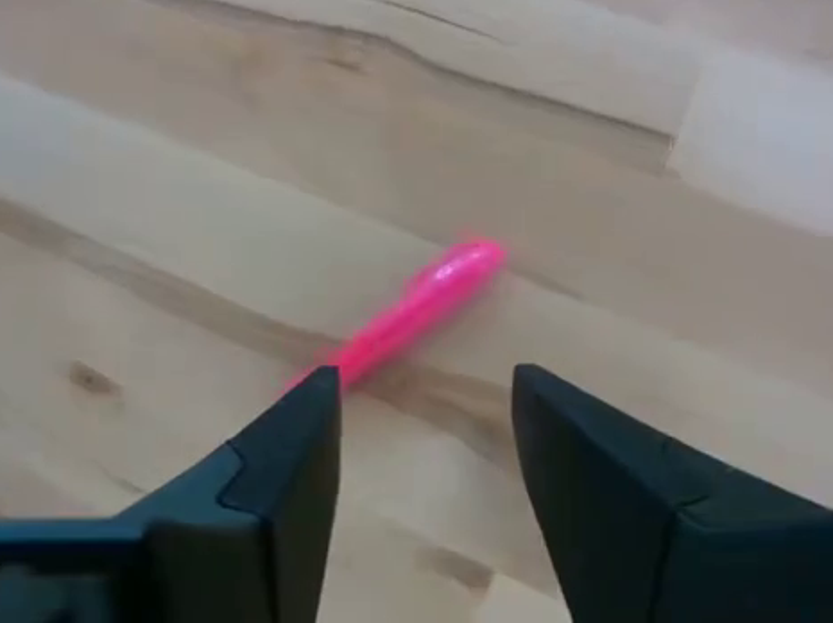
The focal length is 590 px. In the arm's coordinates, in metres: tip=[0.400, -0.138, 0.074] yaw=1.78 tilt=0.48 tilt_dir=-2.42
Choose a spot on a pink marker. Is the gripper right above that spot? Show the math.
Pink marker: pixel (411, 314)
Where the gripper would land: (477, 367)
Offset right in the image: about -0.019 m
Offset up in the image: about 0.017 m
Image right, in the arm's axes = (cos(yaw), sin(yaw)) = (cos(1.78), sin(1.78)) = (-0.208, 0.978)
Image up, in the arm's axes = (-sin(yaw), cos(yaw)) = (-0.978, -0.208)
Move = offset right * image right + offset up * image up = -0.019 * (-0.208, 0.978) + 0.017 * (-0.978, -0.208) = (-0.013, -0.022) m
New position = tip + move = (0.400, -0.138) + (-0.013, -0.022) = (0.387, -0.160) m
Distance to move = sqrt((-0.013)^2 + (-0.022)^2) = 0.026 m
Lined up (within 0.02 m)? 0.026 >= 0.02, so no
